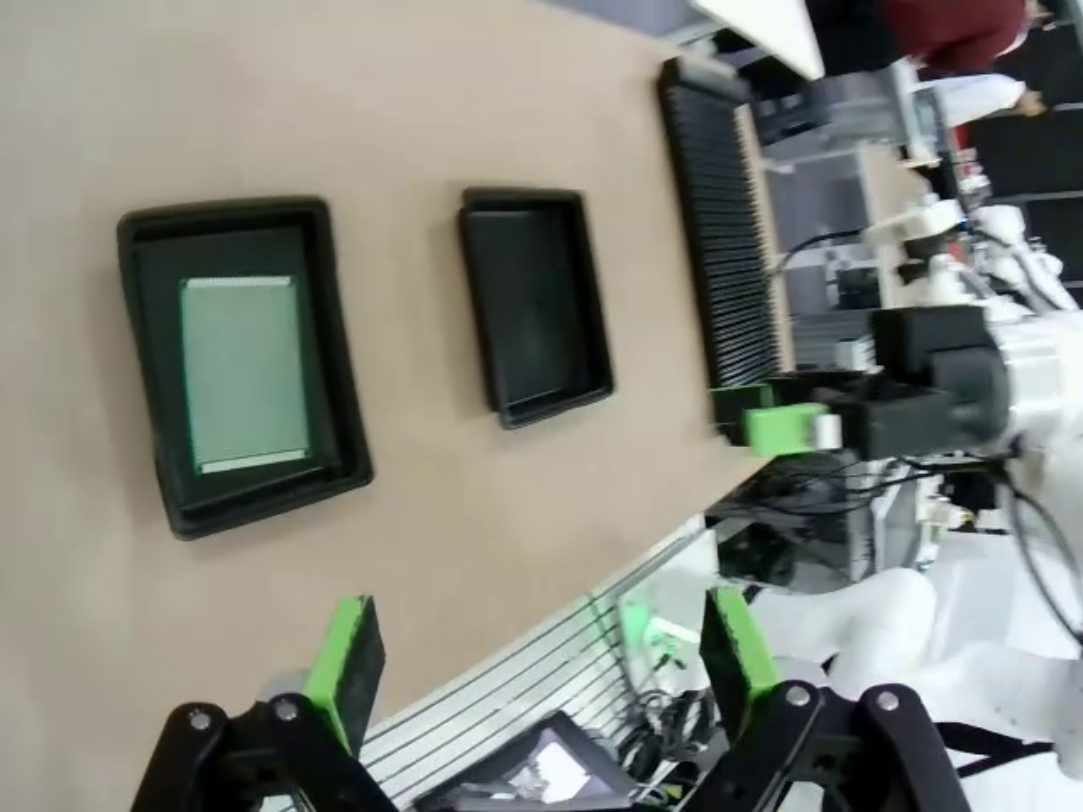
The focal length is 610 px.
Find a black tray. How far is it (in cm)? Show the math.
Pixel: (525, 235)
Opposite edges: (517, 190), (554, 412)
Span in the image = √((554 - 517)² + (412 - 190)²) = 225 px
Actual span ≈ 18.7 cm
Depth = focal length × actual span / span in the image = 610 × 18.7 / 225 = 50.7 cm
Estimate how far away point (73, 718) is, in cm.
26.1
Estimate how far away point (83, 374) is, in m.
0.280
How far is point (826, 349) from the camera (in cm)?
176.8
